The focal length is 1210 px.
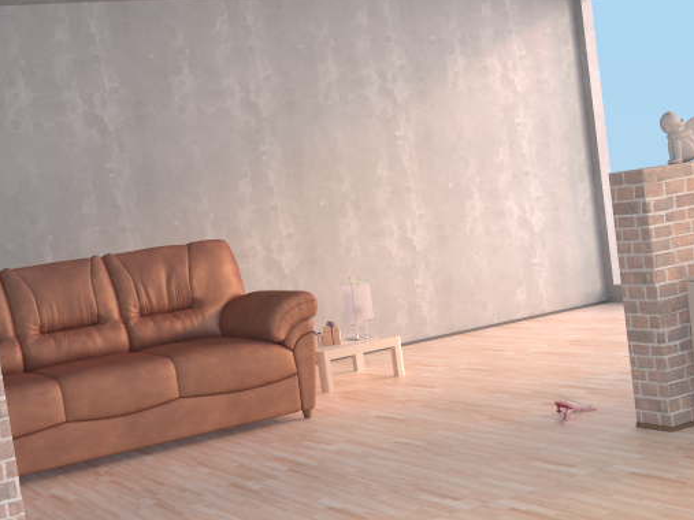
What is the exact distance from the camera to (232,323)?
6.51m

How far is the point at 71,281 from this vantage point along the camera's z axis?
250 inches

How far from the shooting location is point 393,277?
8477mm

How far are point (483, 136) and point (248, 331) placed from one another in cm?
323

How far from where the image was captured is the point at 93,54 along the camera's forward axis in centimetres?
747

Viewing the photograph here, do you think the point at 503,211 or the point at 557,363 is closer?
the point at 557,363

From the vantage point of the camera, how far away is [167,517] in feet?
14.9

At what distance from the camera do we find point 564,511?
3.93 m

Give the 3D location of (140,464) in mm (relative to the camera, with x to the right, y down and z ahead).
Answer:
(-959, 951, 5621)

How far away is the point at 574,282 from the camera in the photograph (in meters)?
9.26

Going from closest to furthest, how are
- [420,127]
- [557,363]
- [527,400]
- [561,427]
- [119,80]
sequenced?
[561,427]
[527,400]
[557,363]
[119,80]
[420,127]

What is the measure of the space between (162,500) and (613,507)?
6.16ft

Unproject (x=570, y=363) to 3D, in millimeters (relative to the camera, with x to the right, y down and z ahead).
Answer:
(1259, 584, 6817)

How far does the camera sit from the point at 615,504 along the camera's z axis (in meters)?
3.93

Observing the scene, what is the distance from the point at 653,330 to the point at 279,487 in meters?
1.62

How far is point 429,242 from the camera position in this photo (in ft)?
28.3

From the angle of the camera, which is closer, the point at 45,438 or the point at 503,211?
the point at 45,438

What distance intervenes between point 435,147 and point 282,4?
1.49m

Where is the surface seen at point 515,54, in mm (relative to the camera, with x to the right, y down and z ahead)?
(1246, -1521, 9015)

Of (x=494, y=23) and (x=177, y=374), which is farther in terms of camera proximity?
(x=494, y=23)

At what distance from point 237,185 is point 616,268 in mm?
3186

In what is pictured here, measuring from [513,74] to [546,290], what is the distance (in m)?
1.63

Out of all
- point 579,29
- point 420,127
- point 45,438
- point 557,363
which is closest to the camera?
point 45,438
